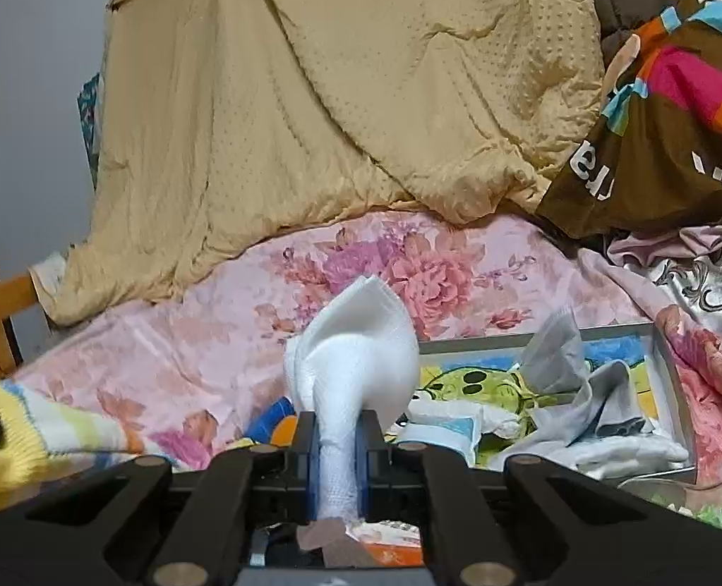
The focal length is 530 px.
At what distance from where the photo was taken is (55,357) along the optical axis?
509 mm

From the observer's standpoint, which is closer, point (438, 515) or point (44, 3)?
point (438, 515)

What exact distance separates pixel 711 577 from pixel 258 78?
1164 mm

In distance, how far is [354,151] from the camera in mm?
988

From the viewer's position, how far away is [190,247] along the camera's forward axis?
936 mm

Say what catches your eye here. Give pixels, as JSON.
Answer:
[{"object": "white sock", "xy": [357, 367]}]

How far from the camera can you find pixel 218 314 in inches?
30.58

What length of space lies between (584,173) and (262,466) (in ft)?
2.49

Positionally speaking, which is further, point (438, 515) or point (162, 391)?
point (162, 391)

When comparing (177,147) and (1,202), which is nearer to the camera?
(177,147)

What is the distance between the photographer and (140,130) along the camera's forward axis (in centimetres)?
116.8

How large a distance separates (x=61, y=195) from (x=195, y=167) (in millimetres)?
629

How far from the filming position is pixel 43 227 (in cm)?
138.9

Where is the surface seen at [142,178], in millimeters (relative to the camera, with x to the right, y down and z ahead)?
(-508, -272, 1132)

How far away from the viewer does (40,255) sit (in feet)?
4.62

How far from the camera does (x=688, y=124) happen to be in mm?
551

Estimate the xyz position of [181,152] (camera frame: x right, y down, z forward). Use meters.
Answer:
(-0.409, -0.323, 1.120)

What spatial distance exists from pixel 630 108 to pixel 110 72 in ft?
4.04
